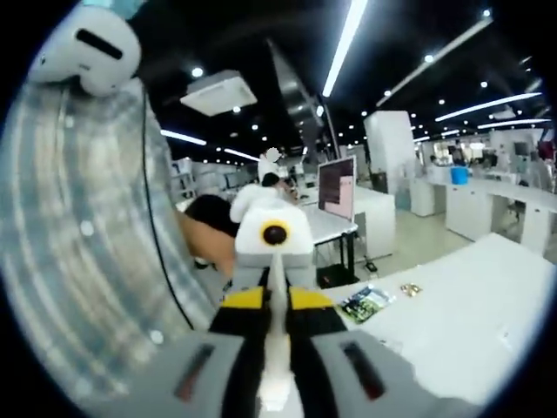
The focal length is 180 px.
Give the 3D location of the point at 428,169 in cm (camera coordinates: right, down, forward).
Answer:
(271.1, -69.2, 241.0)

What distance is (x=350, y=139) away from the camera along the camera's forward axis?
5205 mm

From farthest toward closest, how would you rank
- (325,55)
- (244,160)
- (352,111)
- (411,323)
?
(244,160), (352,111), (325,55), (411,323)

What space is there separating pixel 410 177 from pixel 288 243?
159.05 inches

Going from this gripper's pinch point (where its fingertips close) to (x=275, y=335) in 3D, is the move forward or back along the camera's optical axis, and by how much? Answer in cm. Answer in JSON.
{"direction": "back", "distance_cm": 3.6}

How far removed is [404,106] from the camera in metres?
3.378

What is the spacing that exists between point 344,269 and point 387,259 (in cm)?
62.6

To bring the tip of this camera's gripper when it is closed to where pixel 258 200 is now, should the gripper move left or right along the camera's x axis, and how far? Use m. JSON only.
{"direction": "left", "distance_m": 0.030}

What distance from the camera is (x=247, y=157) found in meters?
5.855

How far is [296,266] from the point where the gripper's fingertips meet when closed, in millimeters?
43

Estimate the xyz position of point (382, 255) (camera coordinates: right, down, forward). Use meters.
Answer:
(1.248, 0.576, 1.881)

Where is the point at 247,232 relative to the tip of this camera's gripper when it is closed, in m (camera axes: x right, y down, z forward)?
(-0.039, -0.034, 0.033)

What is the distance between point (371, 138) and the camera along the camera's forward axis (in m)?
4.199

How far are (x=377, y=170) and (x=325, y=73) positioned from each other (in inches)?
114.16

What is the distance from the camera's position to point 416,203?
2.875 meters

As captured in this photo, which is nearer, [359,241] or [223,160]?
[359,241]

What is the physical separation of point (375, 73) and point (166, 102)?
3670 millimetres

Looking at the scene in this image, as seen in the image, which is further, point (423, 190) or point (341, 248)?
point (423, 190)

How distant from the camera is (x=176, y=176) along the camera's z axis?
5003 mm

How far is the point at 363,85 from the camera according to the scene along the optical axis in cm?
274.9

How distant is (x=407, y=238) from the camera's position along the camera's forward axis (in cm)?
216.3

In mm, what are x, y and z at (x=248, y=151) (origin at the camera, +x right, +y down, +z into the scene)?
(-991, -1833, 5753)

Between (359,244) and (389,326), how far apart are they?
1884mm

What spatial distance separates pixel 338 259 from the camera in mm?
1904

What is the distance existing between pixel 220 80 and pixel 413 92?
396.8 cm

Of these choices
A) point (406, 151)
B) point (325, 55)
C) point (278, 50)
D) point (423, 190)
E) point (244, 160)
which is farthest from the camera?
point (244, 160)

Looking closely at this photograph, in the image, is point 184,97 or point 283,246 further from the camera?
point 184,97
